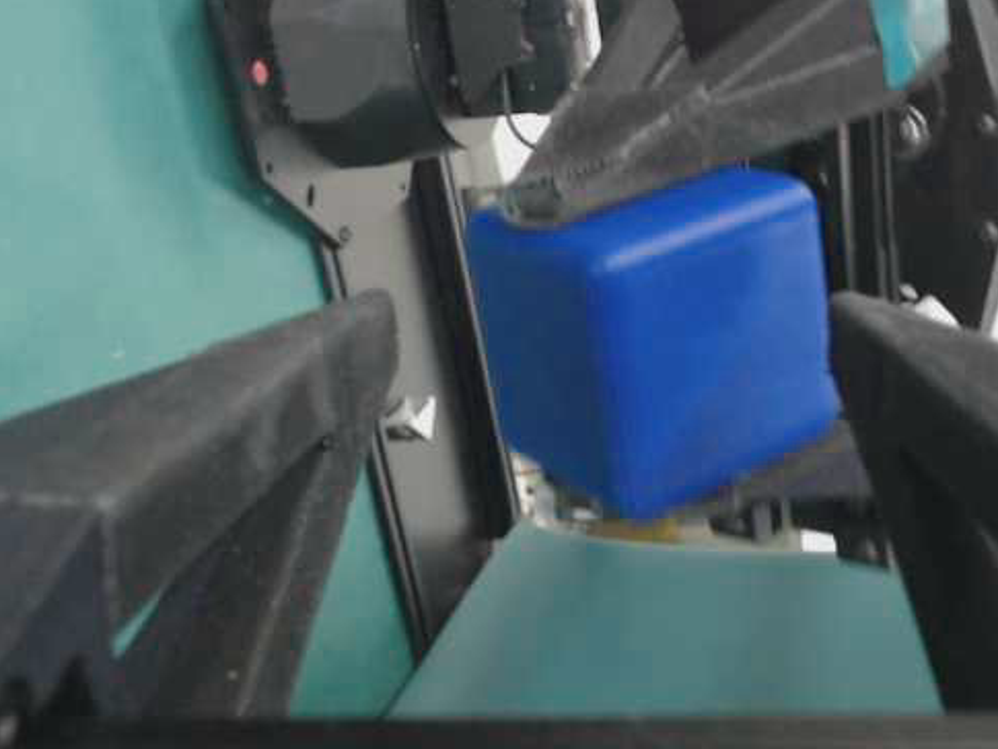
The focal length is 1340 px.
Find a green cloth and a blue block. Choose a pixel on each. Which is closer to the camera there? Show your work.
Green cloth: pixel (577, 626), depth ≈ 72.6 cm
Blue block: pixel (655, 328), depth ≈ 17.5 cm
Compare the depths: 17.5 < 72.6
Closer to the camera: blue block
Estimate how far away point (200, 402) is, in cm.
11.1
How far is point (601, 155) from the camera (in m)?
0.185
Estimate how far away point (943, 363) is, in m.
0.122
